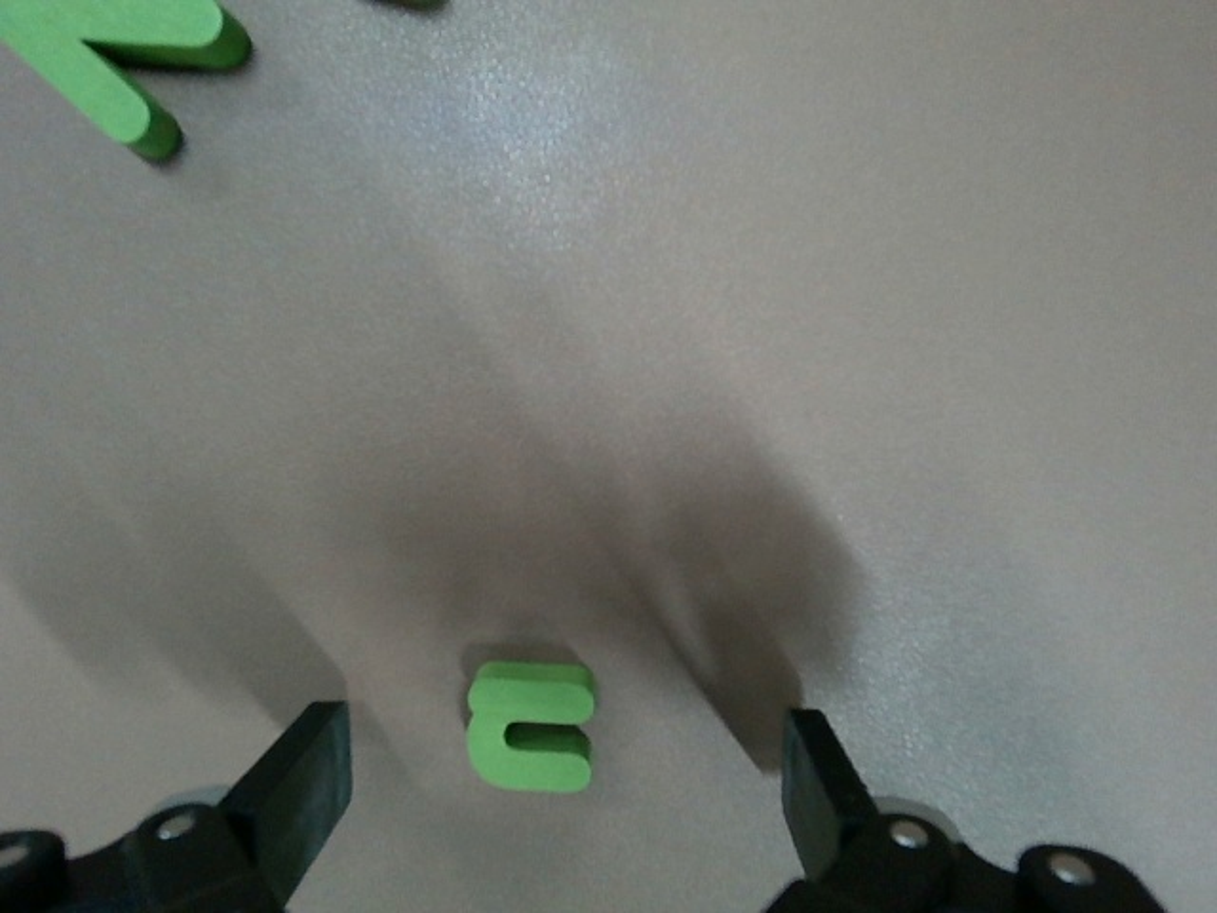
Prompt: distance camera the small green letter at [529, 704]
Give it in inches. Roughly is fine.
Response: approx. 6 in

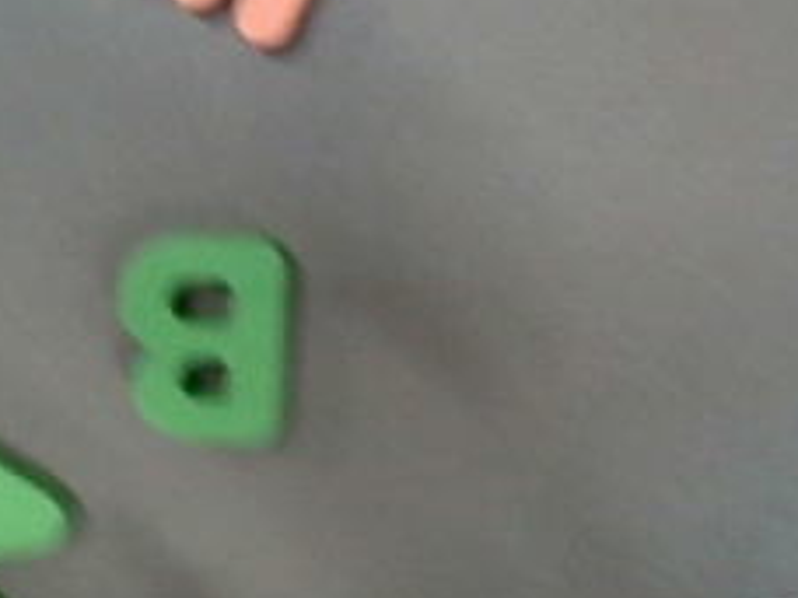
Prompt: distance camera the small green letter at [201, 295]
Give it in inches. Roughly is fine.
Response: approx. 8 in

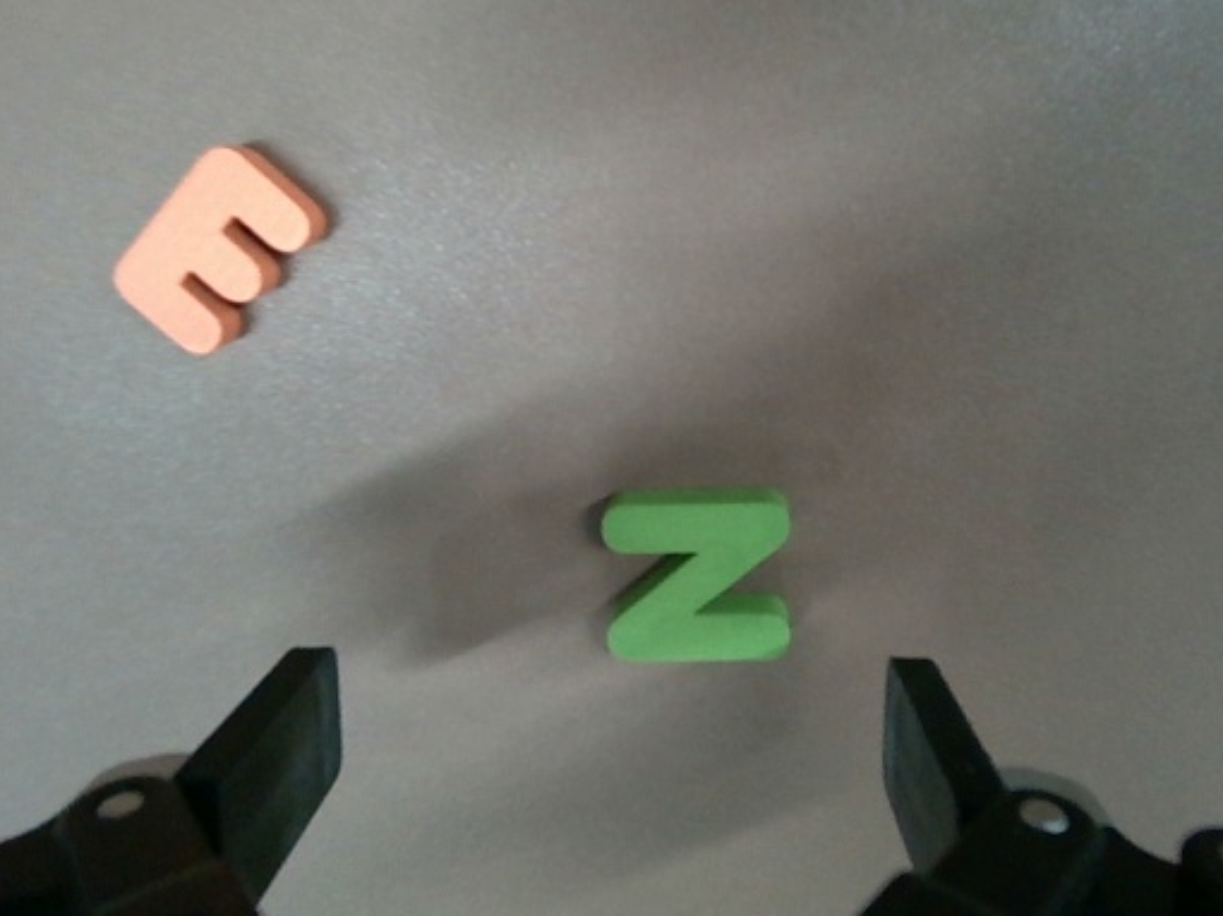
Prompt: distance camera the small green letter at [682, 615]
Give it in inches. Roughly is fine.
Response: approx. 6 in

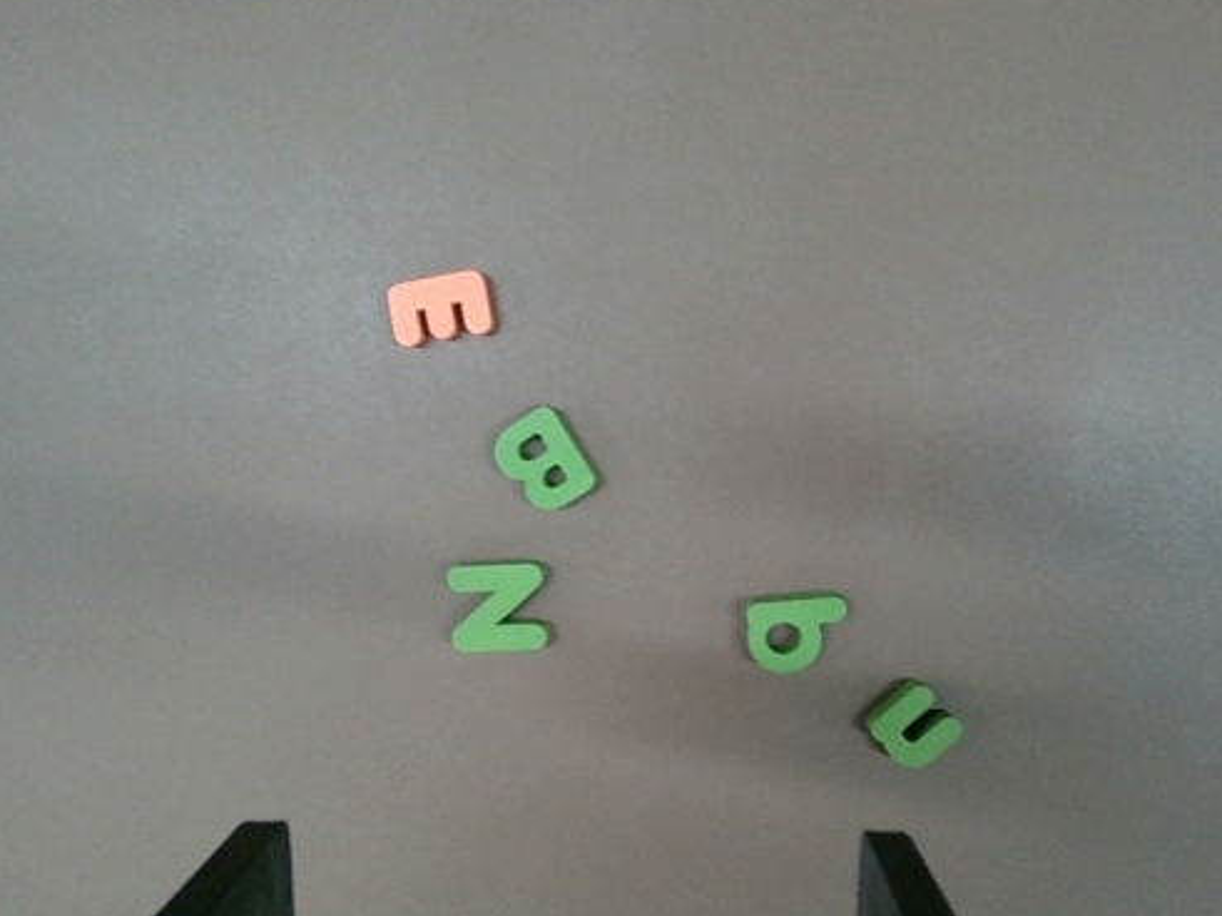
Prompt: distance camera the small green letter at [561, 476]
Give it in inches. Roughly is fine.
Response: approx. 13 in

